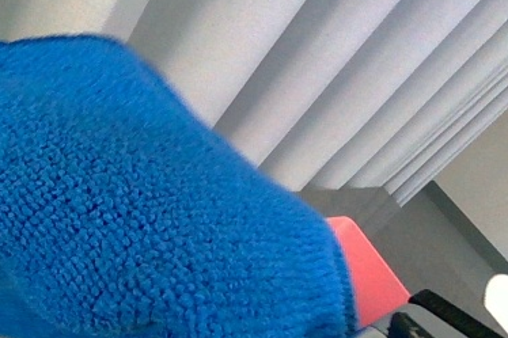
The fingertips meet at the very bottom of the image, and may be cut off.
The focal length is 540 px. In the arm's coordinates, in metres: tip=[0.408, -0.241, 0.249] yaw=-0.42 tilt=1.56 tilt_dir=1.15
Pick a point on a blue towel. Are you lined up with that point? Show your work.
Blue towel: at (33, 186)
Spot straight below the gripper: (283, 335)
Offset right in the picture ≈ -0.052 m
Offset up in the picture ≈ 0.009 m
Picture right, in the arm's axes = (cos(yaw), sin(yaw)) = (cos(-0.42), sin(-0.42)) = (0.913, -0.408)
Picture up, in the arm's axes = (-sin(yaw), cos(yaw)) = (0.408, 0.913)
Move = offset right · picture right + offset up · picture up = -0.052 · (0.913, -0.408) + 0.009 · (0.408, 0.913) = (-0.044, 0.029) m
New position = tip + move = (0.408, -0.241) + (-0.044, 0.029) = (0.364, -0.212) m
Distance to move = √((-0.044)² + 0.029²) = 0.053 m
Lined up (within 0.02 m)? 0.053 ≥ 0.02, so no
